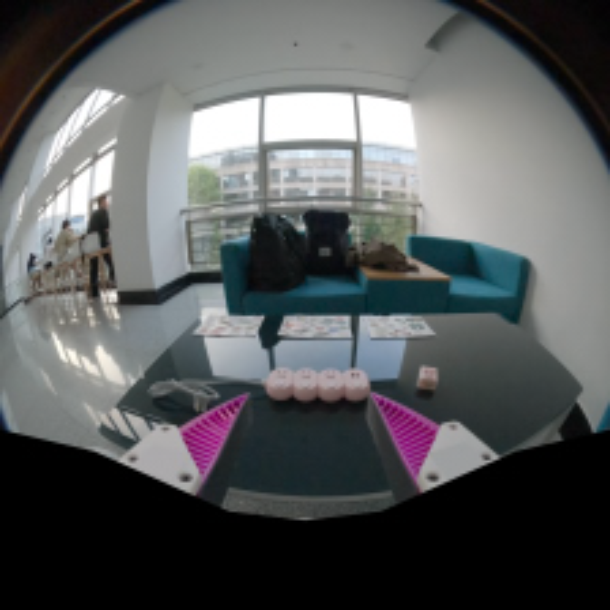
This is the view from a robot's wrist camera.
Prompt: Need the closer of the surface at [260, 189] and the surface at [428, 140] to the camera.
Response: the surface at [428, 140]

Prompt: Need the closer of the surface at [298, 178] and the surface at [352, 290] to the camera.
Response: the surface at [352, 290]

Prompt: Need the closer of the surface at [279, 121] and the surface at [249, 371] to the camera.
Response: the surface at [249, 371]

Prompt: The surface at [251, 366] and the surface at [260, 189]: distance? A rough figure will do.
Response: 3.1 metres

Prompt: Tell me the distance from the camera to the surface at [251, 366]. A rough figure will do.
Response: 0.5 metres

